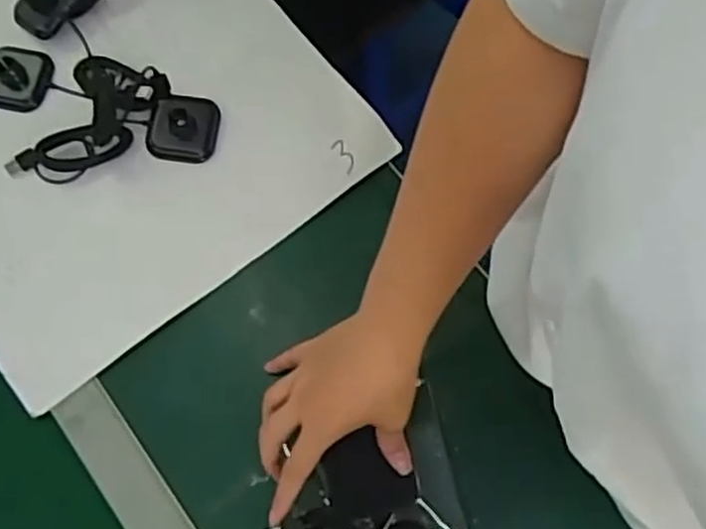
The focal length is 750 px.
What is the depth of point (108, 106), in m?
0.631
